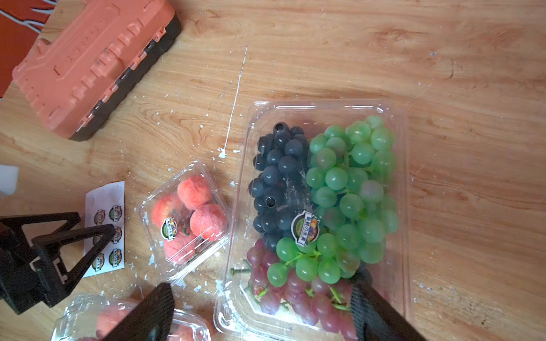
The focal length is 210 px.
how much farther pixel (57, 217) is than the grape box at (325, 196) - 10.2 centimetres.
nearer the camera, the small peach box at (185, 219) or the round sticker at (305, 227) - The round sticker.
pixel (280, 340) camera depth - 21.8 centimetres.
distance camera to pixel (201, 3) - 39.4 centimetres.
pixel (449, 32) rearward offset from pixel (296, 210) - 9.1 centimetres.
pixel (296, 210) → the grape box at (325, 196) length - 2.7 centimetres.
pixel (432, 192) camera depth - 24.0 centimetres.
